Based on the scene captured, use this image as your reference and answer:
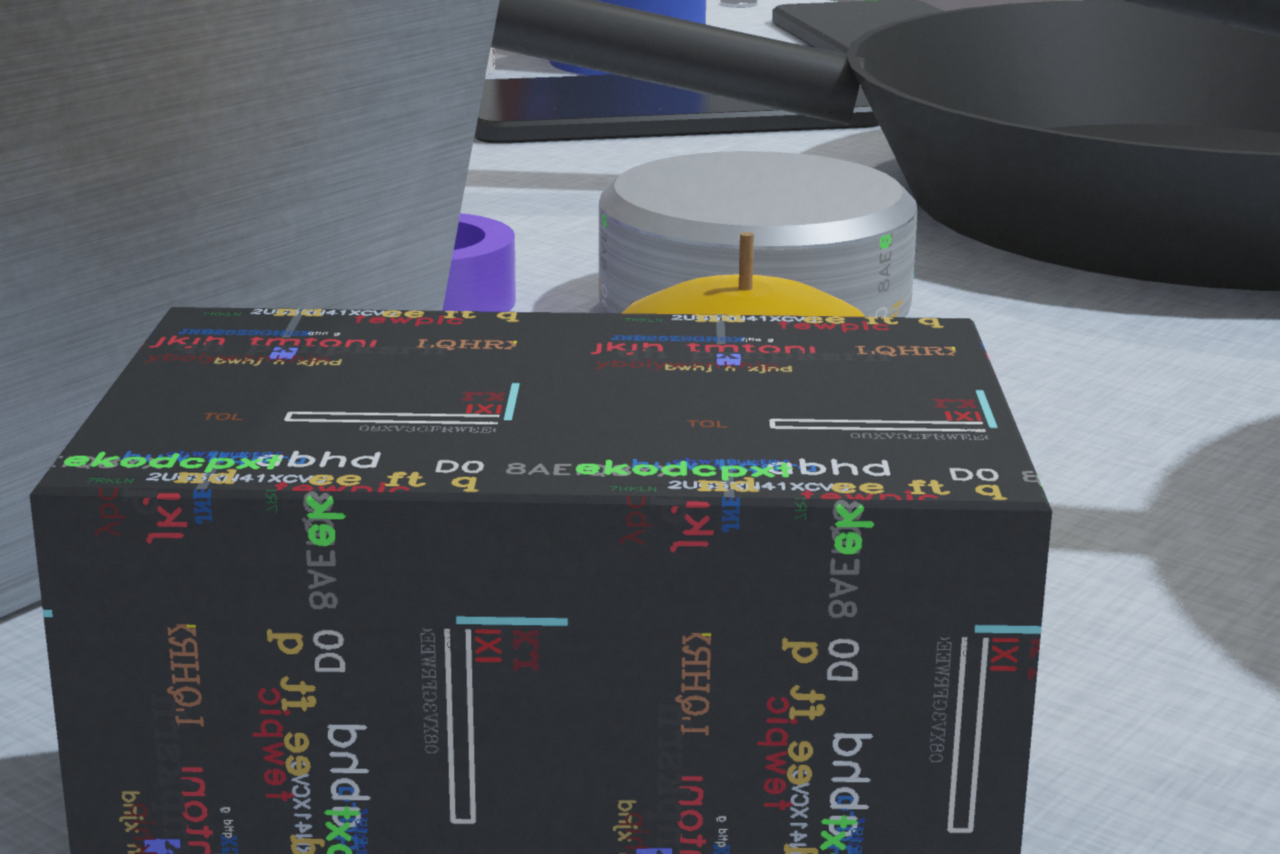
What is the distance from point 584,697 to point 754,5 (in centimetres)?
77.6

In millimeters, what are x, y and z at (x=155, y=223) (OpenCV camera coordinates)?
(-86, -36, 359)

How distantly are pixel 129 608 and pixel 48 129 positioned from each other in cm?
11.0

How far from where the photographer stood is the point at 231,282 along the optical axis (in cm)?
38.3

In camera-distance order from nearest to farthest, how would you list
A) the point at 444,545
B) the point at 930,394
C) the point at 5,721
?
the point at 444,545
the point at 930,394
the point at 5,721

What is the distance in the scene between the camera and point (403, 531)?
0.247 meters

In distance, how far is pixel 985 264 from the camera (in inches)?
23.32

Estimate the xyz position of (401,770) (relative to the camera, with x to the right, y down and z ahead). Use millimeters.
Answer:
(-31, 44, 259)

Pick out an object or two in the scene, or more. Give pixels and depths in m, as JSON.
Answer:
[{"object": "box", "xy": [545, 587], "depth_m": 0.249}, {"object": "phone", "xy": [627, 111], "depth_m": 0.738}]

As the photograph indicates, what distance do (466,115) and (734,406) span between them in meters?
0.164

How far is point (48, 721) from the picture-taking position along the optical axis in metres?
0.343

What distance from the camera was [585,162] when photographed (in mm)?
701

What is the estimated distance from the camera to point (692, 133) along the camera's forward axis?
0.738 m

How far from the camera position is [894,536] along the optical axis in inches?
9.67

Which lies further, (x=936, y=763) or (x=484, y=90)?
(x=484, y=90)

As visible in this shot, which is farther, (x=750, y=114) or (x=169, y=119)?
(x=750, y=114)

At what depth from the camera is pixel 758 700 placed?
0.254m

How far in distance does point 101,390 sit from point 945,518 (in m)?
0.184
